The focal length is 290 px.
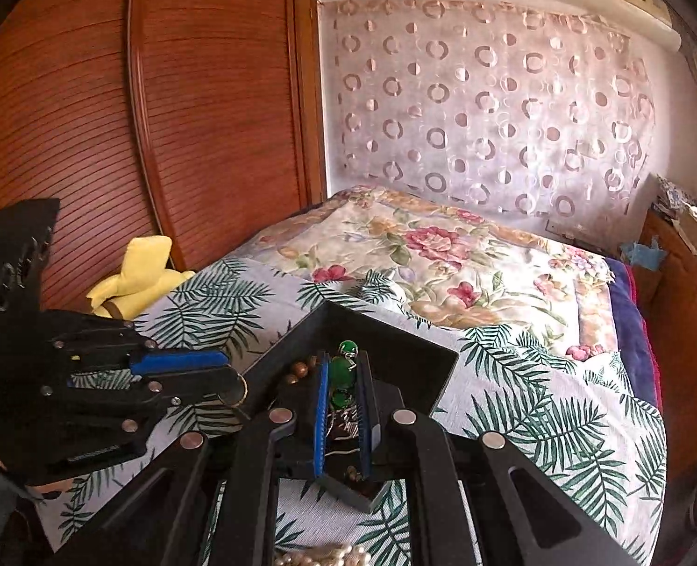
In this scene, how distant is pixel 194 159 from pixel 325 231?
53.2cm

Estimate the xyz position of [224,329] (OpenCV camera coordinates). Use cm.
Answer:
(-14.3, 5.4, 30.8)

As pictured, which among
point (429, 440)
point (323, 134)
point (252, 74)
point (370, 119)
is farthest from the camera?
point (323, 134)

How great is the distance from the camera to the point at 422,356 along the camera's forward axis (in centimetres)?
21.5

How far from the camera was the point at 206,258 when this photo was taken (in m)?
0.948

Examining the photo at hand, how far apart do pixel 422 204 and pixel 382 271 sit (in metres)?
0.601

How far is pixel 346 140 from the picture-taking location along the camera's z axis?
2.041 metres

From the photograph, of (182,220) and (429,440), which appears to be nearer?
(429,440)

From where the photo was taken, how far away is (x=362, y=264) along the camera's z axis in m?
0.907

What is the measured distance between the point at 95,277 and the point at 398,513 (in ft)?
3.010

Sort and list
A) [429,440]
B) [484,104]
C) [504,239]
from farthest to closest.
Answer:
[484,104] → [504,239] → [429,440]

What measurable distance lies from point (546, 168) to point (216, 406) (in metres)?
1.999

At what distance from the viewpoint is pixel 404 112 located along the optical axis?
170.5 cm

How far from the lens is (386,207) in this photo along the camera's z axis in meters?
1.252

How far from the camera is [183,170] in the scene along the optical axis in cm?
75.4

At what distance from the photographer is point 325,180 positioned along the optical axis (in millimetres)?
2286

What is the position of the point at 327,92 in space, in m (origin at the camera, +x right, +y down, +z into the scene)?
(-0.151, -1.473, 1.862)

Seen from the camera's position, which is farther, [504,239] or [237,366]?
[504,239]

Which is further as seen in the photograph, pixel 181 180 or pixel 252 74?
pixel 252 74

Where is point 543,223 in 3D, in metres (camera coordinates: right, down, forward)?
(1.323, -0.407, 1.596)

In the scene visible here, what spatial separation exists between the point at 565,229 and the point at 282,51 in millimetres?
1928

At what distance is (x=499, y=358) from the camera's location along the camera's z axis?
0.259m

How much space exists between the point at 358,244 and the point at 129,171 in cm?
80.2
